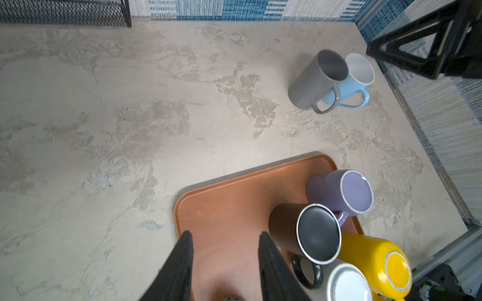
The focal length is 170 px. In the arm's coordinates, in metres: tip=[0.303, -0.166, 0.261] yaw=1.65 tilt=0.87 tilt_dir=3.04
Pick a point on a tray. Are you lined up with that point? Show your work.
Tray: pixel (223, 211)
Spot straight below the gripper: (201, 225)
Offset right in the image ~ 0.040 m
Offset up in the image ~ 0.022 m
Image right, in the arm's axes = (cos(yaw), sin(yaw)) = (cos(1.65), sin(1.65)) = (-0.079, 0.997)
Image up, in the arm's axes = (-sin(yaw), cos(yaw)) = (-0.997, -0.079)
Move = offset right * image right + offset up * image up = 0.040 * (-0.079, 0.997) + 0.022 * (-0.997, -0.079) = (-0.025, 0.038) m
Goal = tip + move = (0.303, -0.166) + (-0.025, 0.038) = (0.278, -0.128) m
Length of the move = sqrt((-0.025)**2 + 0.038**2) = 0.045 m
Lined up (within 0.02 m)? 0.045 >= 0.02, so no
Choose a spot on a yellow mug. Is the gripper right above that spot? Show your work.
Yellow mug: pixel (374, 254)
Spot straight below the gripper: (201, 225)
Offset right in the image ~ 0.276 m
Offset up in the image ~ -0.042 m
Image right, in the arm's axes = (cos(yaw), sin(yaw)) = (cos(1.65), sin(1.65)) = (-0.079, 0.997)
Image up, in the arm's axes = (-sin(yaw), cos(yaw)) = (-0.997, -0.079)
Move = offset right * image right + offset up * image up = 0.276 * (-0.079, 0.997) + (-0.042) * (-0.997, -0.079) = (0.020, 0.278) m
Goal = tip + move = (0.303, -0.166) + (0.020, 0.278) = (0.323, 0.112) m
Length of the move = sqrt(0.020**2 + 0.278**2) = 0.279 m
Lined up (within 0.02 m)? 0.279 >= 0.02, so no
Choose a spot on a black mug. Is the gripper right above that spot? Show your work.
Black mug: pixel (305, 230)
Spot straight below the gripper: (201, 225)
Offset right in the image ~ 0.152 m
Offset up in the image ~ -0.006 m
Image right, in the arm's axes = (cos(yaw), sin(yaw)) = (cos(1.65), sin(1.65)) = (-0.079, 0.997)
Image up, in the arm's axes = (-sin(yaw), cos(yaw)) = (-0.997, -0.079)
Move = offset right * image right + offset up * image up = 0.152 * (-0.079, 0.997) + (-0.006) * (-0.997, -0.079) = (-0.006, 0.152) m
Goal = tip + move = (0.303, -0.166) + (-0.006, 0.152) = (0.297, -0.014) m
Length of the move = sqrt((-0.006)**2 + 0.152**2) = 0.152 m
Lined up (within 0.02 m)? 0.152 >= 0.02, so no
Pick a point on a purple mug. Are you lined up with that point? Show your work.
Purple mug: pixel (340, 188)
Spot straight below the gripper: (201, 225)
Offset right in the image ~ 0.236 m
Offset up in the image ~ 0.055 m
Image right, in the arm's axes = (cos(yaw), sin(yaw)) = (cos(1.65), sin(1.65)) = (-0.079, 0.997)
Image up, in the arm's axes = (-sin(yaw), cos(yaw)) = (-0.997, -0.079)
Move = offset right * image right + offset up * image up = 0.236 * (-0.079, 0.997) + 0.055 * (-0.997, -0.079) = (-0.073, 0.231) m
Goal = tip + move = (0.303, -0.166) + (-0.073, 0.231) = (0.230, 0.065) m
Length of the move = sqrt((-0.073)**2 + 0.231**2) = 0.242 m
Lined up (within 0.02 m)? 0.242 >= 0.02, so no
